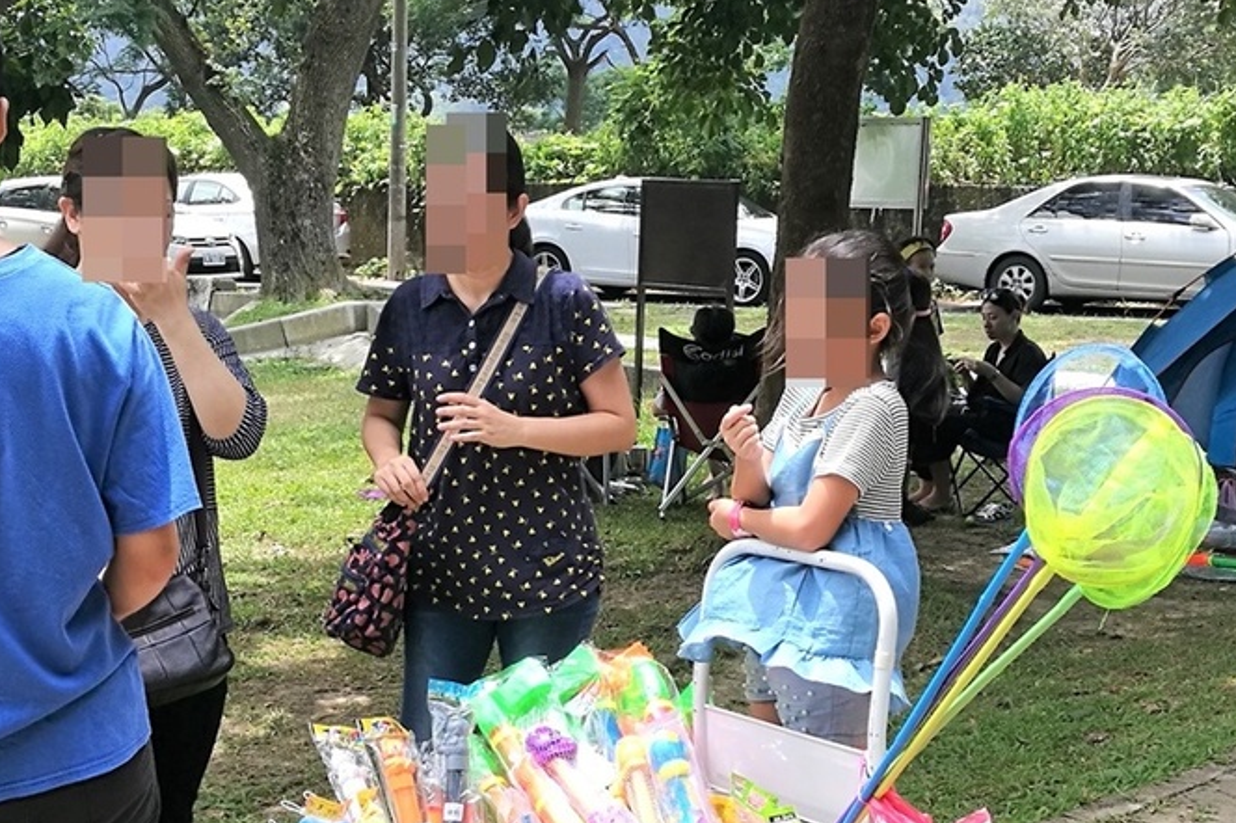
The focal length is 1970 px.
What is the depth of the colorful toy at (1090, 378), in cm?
343.2
